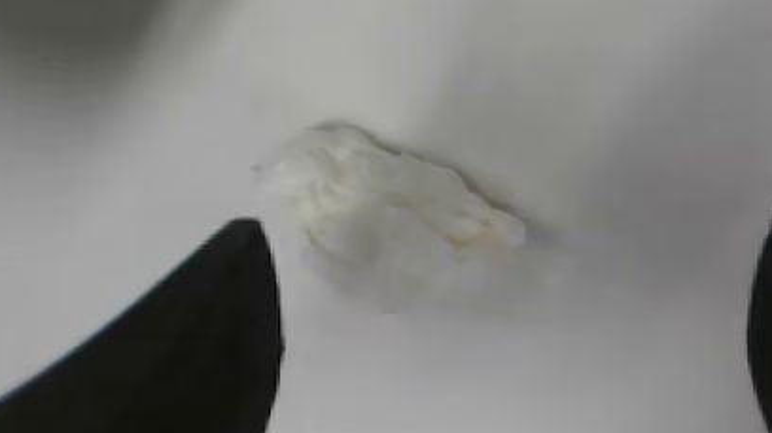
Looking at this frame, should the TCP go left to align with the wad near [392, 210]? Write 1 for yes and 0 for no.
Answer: 1
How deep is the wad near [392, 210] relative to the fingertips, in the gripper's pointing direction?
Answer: Still 0.089 metres.
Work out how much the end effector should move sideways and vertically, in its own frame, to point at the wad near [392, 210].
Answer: Move 0.028 metres to the left and 0.041 metres down.
